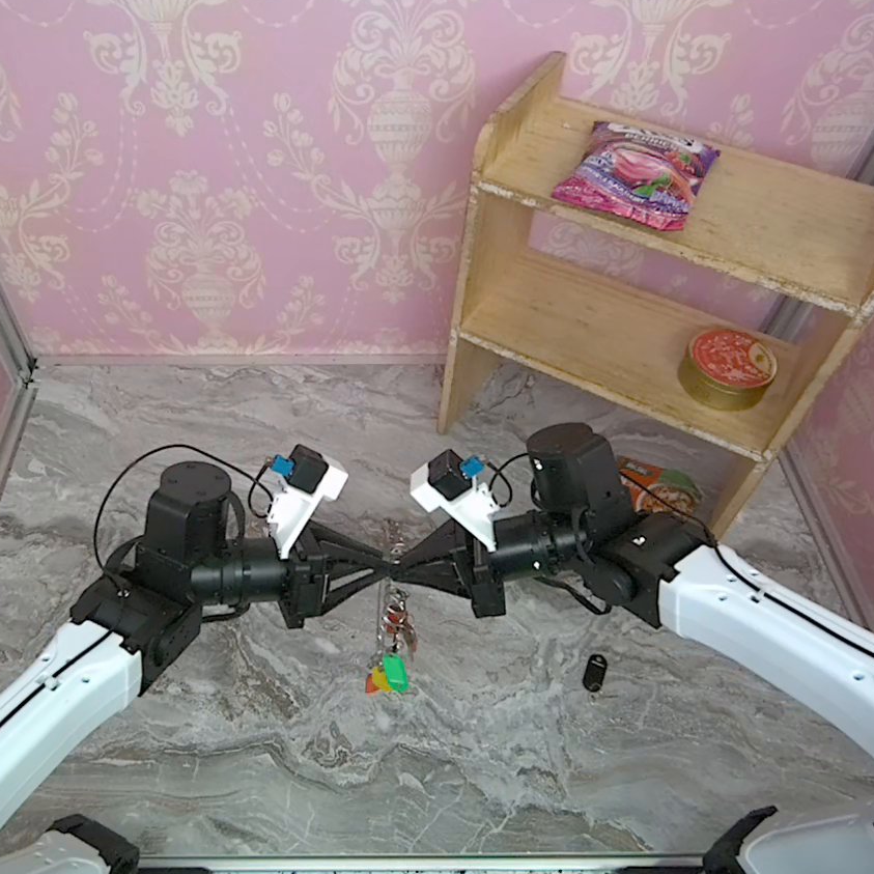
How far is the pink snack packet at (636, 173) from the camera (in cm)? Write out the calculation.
Opposite edges: (576, 156), (697, 190)
True size ≈ 12.4 cm
Apparent size = √((697 - 576)² + (190 - 156)²) = 126 px
Focal length ≈ 770 px
Depth = focal length · true size / apparent size = 770 · 12.4 / 126 = 75.8 cm
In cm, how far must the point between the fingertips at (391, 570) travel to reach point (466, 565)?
7.9
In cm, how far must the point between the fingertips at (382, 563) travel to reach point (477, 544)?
9.9
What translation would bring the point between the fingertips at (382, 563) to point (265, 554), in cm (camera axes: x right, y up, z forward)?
-10.3, 1.8, -6.0
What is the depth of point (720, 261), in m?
0.73
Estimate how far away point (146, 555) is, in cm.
61.4
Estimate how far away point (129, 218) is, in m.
1.08
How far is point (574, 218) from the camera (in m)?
0.78
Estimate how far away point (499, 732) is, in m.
0.86
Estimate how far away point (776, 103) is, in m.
0.95
